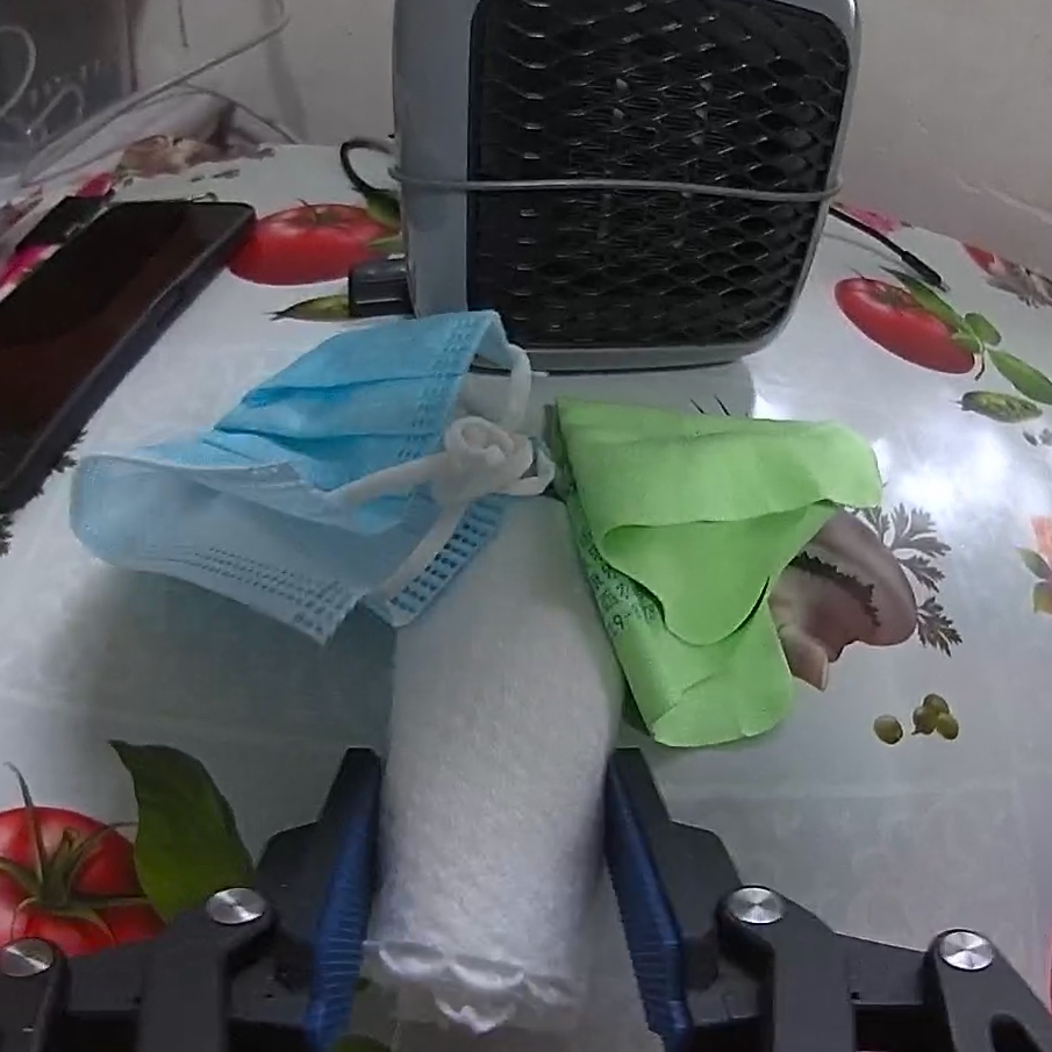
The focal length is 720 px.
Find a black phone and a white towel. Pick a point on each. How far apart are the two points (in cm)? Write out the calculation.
Black phone: at (2, 406), depth ≈ 17.0 cm
White towel: at (506, 679), depth ≈ 11.2 cm
Offset in the image plane ≈ 15.9 cm
Depth offset = 17.0 - 11.2 = 5.8 cm
Total distance = sqrt(offset in the image plane^2 + depth offset^2) = sqrt(15.9^2 + 5.8^2) = 16.9 cm
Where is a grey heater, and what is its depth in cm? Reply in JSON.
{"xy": [571, 34], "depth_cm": 11.5}
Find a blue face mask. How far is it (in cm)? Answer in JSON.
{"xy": [345, 516], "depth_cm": 11.3}
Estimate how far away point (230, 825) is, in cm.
12.0
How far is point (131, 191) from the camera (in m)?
0.274
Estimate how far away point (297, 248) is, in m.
0.240
